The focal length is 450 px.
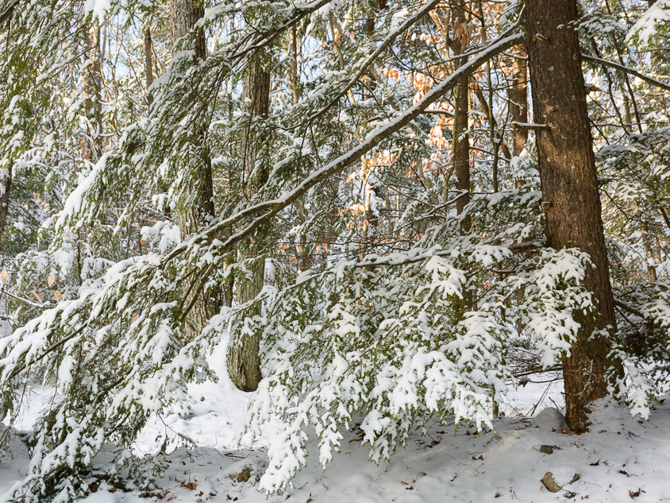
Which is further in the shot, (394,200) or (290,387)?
(394,200)

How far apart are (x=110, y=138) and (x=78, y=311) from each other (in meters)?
7.18

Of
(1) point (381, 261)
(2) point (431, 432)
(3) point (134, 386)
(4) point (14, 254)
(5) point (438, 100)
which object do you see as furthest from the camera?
(4) point (14, 254)

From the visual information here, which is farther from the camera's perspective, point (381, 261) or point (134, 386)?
point (381, 261)

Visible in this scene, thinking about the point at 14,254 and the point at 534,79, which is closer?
the point at 534,79

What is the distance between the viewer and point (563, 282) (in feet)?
10.2

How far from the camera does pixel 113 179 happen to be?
128 inches

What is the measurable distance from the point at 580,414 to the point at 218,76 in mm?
3920

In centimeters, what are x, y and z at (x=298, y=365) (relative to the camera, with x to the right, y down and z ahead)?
(-27, 85, 336)

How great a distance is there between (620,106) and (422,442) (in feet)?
32.2

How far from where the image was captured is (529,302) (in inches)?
122

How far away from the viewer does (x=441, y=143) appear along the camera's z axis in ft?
19.2

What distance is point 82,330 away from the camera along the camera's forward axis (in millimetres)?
3242

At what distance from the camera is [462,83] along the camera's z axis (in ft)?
15.9

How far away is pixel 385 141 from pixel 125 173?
322cm

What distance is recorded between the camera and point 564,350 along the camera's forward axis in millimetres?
2748

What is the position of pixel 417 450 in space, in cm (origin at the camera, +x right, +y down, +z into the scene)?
(77, 186, 425)

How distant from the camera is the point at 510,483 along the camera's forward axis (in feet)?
11.2

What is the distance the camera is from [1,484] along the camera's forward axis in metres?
3.41

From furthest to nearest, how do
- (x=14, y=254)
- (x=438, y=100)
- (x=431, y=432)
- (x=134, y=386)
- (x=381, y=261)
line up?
(x=14, y=254)
(x=438, y=100)
(x=431, y=432)
(x=381, y=261)
(x=134, y=386)

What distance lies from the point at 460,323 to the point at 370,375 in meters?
0.72

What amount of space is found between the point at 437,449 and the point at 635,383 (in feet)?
5.92

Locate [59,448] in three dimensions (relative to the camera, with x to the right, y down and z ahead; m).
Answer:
(-2.03, 1.45, 3.26)
